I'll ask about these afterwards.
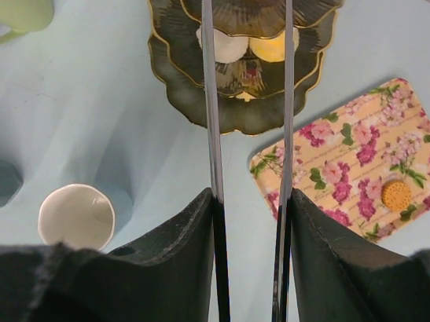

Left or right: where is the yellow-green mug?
left
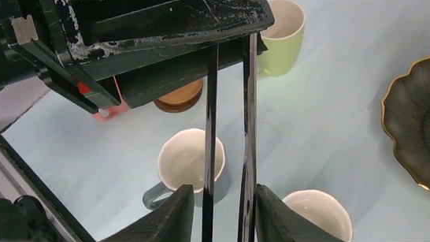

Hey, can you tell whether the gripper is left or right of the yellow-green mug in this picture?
left
